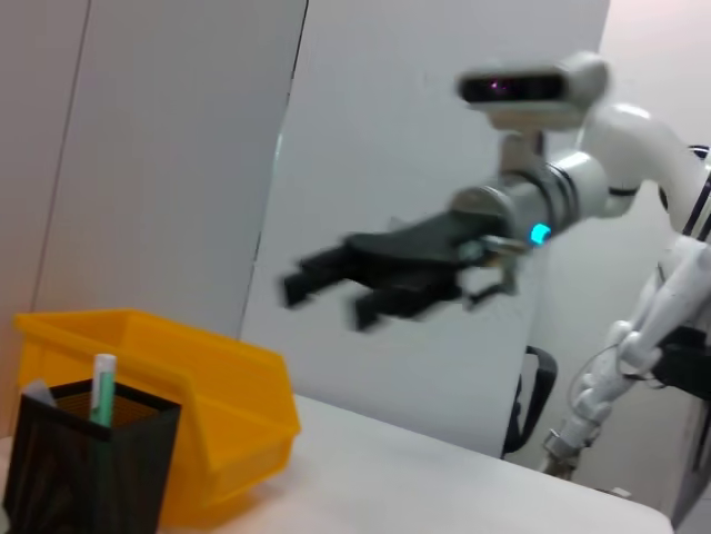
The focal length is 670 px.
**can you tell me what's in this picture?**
a white robot arm with a black gripper reaches over a table, with a yellow bin and a black mesh holder with a marker in it on the left.

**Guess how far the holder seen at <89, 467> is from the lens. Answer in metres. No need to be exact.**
0.40

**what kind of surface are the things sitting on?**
they're on a plain white tabletop.

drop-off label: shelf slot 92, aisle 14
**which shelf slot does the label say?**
slot 92

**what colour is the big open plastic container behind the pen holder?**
it's a yellow-orange colour.

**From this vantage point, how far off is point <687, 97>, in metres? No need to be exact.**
2.37

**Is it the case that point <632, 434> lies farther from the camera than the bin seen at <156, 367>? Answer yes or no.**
Yes

